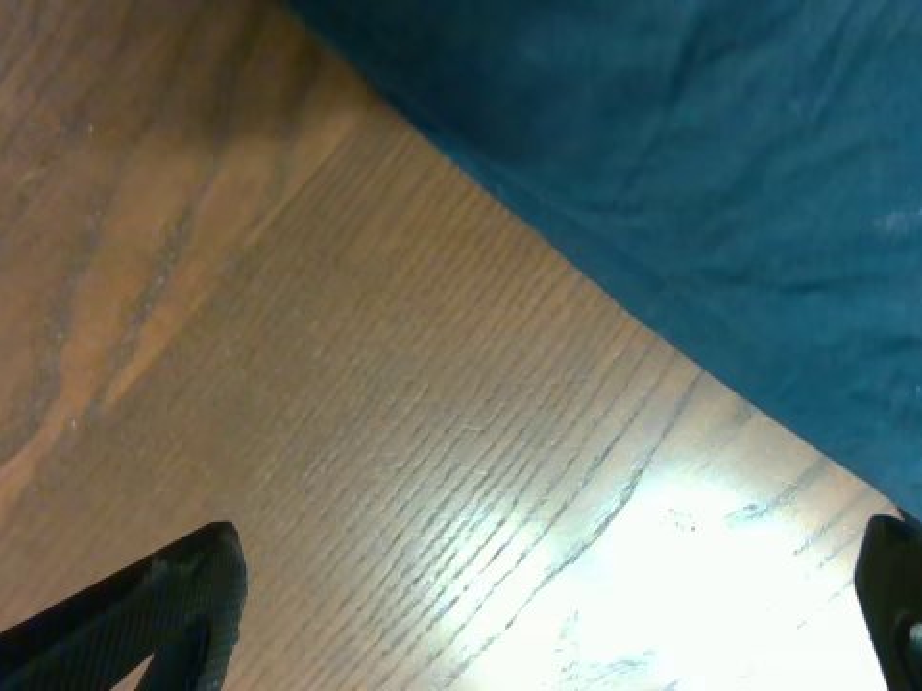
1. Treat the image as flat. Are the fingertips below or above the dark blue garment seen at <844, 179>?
In the image, the fingertips are below the dark blue garment seen at <844, 179>.
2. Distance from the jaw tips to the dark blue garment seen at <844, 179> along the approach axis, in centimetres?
14.3 centimetres.
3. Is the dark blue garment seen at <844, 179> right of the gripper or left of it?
My answer: right.
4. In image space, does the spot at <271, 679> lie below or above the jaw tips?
The spot at <271, 679> appears below the jaw tips in the picture.
